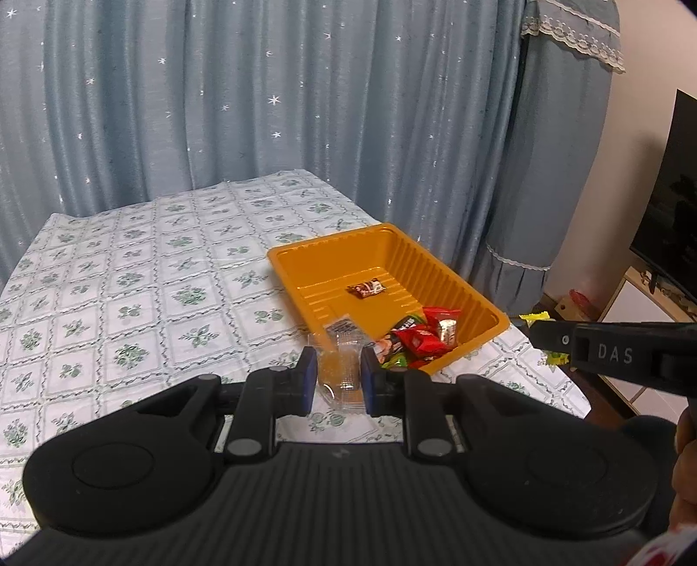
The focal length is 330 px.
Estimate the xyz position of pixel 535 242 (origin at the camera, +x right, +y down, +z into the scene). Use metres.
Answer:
(0.862, -0.144, 1.243)

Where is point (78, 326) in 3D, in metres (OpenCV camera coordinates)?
(-0.409, 0.080, 0.384)

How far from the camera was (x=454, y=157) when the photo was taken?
126.8 centimetres

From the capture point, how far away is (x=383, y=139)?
1024 mm

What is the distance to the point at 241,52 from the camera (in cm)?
71.4

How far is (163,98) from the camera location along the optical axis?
628 millimetres

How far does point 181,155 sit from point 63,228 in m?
0.377

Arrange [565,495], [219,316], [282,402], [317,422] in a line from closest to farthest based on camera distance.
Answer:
[565,495]
[282,402]
[317,422]
[219,316]

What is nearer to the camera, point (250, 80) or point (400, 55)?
point (250, 80)

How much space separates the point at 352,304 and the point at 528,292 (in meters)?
1.295

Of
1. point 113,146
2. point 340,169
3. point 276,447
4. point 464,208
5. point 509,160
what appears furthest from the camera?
point 464,208

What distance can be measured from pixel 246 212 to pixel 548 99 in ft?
3.681

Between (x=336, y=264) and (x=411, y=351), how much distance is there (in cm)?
19.5

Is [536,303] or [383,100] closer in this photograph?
[383,100]

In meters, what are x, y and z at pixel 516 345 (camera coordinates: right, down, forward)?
(0.252, 0.099, 0.407)

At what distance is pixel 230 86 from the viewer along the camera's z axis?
757 millimetres

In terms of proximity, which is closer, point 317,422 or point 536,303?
point 317,422

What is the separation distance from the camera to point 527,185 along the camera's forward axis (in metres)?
1.115

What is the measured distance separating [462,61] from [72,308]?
1.447m

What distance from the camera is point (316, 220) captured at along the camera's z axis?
2.196 ft

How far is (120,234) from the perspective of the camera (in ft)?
1.973

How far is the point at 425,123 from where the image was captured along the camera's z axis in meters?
1.163

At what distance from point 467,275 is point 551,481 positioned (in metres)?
1.668
